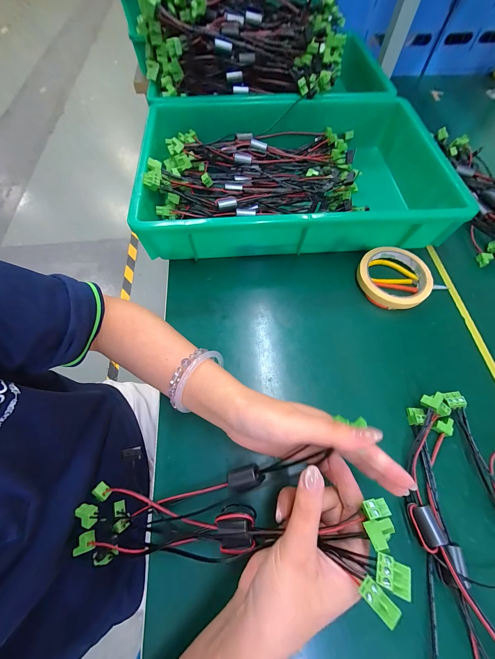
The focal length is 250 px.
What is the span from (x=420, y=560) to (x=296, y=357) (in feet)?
0.696

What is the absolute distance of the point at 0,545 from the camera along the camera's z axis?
0.176 metres

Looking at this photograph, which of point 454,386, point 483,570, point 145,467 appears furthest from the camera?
point 145,467

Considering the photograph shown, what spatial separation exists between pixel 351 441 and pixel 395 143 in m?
0.535

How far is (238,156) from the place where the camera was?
0.402 m

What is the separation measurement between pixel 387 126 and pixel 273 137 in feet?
0.670

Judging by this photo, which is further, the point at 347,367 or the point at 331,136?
the point at 331,136

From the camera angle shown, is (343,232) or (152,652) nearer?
(152,652)

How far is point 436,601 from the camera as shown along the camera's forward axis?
8.16 inches

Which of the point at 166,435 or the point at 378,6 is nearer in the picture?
the point at 166,435

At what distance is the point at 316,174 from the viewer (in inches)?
16.16

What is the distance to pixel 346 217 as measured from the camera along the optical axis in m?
0.299

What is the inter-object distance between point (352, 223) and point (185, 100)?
1.213 ft

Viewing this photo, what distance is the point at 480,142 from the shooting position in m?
0.668

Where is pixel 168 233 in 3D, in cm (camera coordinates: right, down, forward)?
(-9.5, -11.7, 29.9)

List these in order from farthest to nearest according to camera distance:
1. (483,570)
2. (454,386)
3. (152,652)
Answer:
(454,386), (483,570), (152,652)

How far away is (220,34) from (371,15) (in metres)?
0.420

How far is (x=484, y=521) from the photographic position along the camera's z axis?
23.4cm

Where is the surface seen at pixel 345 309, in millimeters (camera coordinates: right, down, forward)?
(131, -27, 331)

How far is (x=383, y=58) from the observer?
51.8 cm

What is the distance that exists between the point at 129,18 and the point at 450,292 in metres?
0.849

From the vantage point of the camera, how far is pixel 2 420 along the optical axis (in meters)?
0.197

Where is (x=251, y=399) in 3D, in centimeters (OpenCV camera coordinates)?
(0.3, 5.6, 19.8)
